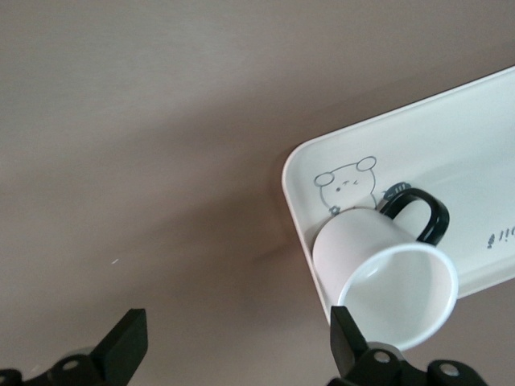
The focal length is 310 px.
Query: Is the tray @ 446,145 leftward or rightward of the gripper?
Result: right
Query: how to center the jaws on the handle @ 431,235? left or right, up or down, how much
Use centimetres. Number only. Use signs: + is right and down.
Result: (14.0, -2.7)
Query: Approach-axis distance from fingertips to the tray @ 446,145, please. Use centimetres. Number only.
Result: 13.6
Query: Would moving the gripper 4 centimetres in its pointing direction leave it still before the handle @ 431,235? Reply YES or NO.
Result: YES
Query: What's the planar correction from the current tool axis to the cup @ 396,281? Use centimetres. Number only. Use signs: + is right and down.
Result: (14.3, 3.4)
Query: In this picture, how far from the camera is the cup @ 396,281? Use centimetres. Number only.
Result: 30.4
